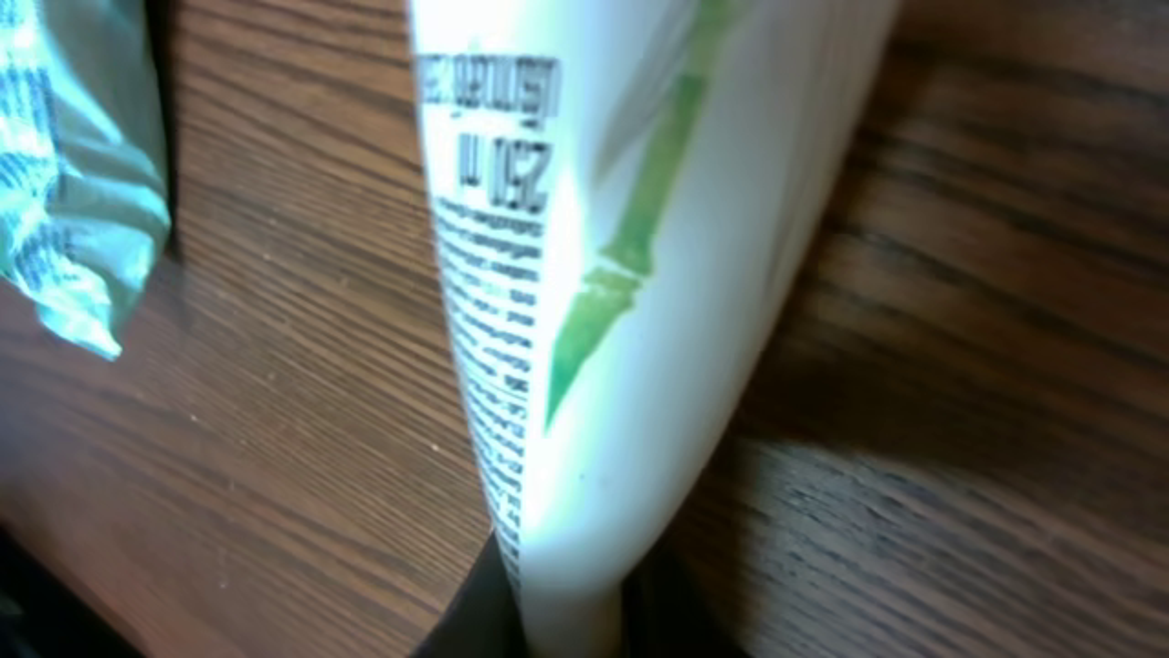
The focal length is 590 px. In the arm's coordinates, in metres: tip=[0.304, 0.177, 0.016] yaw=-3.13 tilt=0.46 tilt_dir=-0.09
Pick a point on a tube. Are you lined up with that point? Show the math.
Tube: at (634, 125)
Where the gripper would land: (638, 457)
Error right in the image: about 0.010 m
Error up in the image: about 0.064 m
Image right, in the arm's axes = (cos(yaw), sin(yaw)) = (cos(-3.13), sin(-3.13)) = (-1.000, -0.012)
Image up, in the arm's axes = (-sin(yaw), cos(yaw)) = (0.012, -1.000)
Move = error right * image right + error up * image up = 0.010 * (-1.000, -0.012) + 0.064 * (0.012, -1.000) = (-0.009, -0.064) m
New position = tip + move = (0.304, 0.177) + (-0.009, -0.064) = (0.295, 0.113) m
Length of the move = sqrt((-0.009)^2 + (-0.064)^2) = 0.065 m
Lined up (within 0.02 m)? 0.065 >= 0.02, so no
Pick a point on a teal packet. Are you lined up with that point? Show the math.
Teal packet: at (83, 137)
Where the gripper would land: (638, 457)
Error right in the image: about -0.132 m
Error up in the image: about 0.057 m
Image right, in the arm's axes = (cos(yaw), sin(yaw)) = (cos(-3.13), sin(-3.13)) = (-1.000, -0.012)
Image up, in the arm's axes = (-sin(yaw), cos(yaw)) = (0.012, -1.000)
Move = error right * image right + error up * image up = -0.132 * (-1.000, -0.012) + 0.057 * (0.012, -1.000) = (0.133, -0.055) m
New position = tip + move = (0.304, 0.177) + (0.133, -0.055) = (0.437, 0.122) m
Length of the move = sqrt(0.133^2 + (-0.055)^2) = 0.144 m
Lined up (within 0.02 m)? 0.144 >= 0.02, so no
